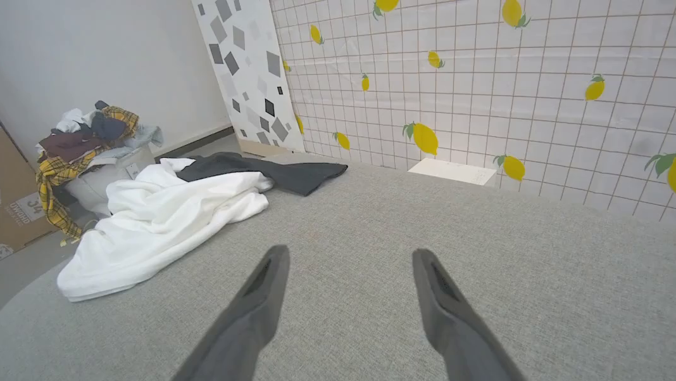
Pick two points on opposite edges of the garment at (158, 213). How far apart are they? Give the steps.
True span ≈ 20.4 cm
Endpoints: (59, 273), (226, 173)
Span in the image = √((226 − 59)² + (273 − 173)²) = 195 px
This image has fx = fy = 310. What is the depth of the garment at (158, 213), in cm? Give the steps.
Distance = focal length × true span ÷ span in the image = 310 × 20.4 ÷ 195 = 32.4 cm
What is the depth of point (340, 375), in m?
0.195
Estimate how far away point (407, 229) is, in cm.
30.8
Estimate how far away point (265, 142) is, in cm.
153.7
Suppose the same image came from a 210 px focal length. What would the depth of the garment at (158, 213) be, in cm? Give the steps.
Distance = focal length × true span ÷ span in the image = 210 × 20.4 ÷ 195 = 22.0 cm
